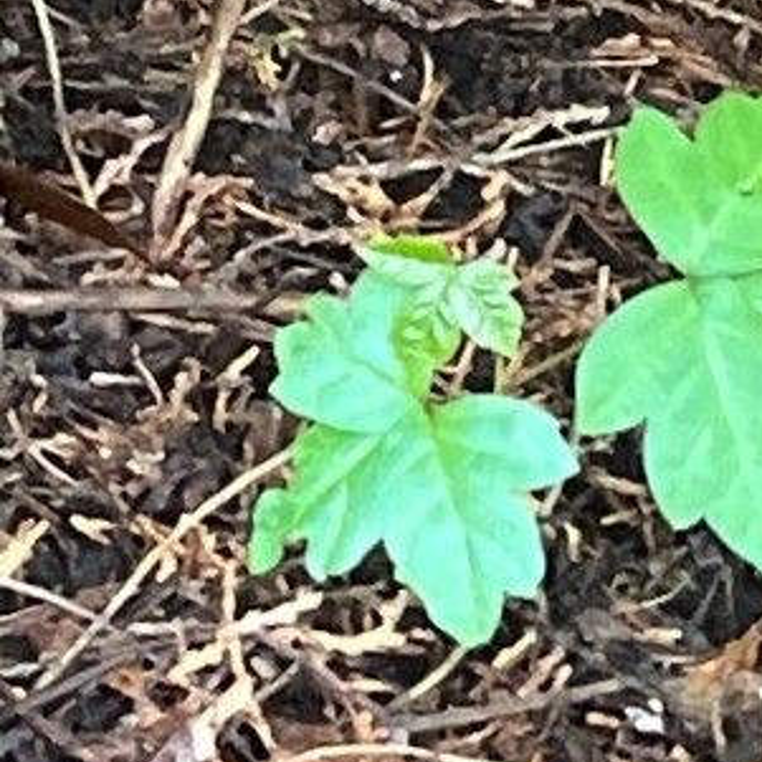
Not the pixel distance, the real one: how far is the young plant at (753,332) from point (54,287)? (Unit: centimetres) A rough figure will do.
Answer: 16 centimetres.
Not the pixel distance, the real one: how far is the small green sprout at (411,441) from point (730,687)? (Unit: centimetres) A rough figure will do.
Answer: 9 centimetres.
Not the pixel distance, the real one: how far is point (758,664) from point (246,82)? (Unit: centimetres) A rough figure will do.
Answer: 18 centimetres.
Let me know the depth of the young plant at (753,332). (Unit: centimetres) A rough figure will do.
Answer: 71 centimetres.
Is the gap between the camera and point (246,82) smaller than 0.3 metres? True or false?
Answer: False.
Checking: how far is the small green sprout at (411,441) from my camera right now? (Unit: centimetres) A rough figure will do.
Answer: 70 centimetres.
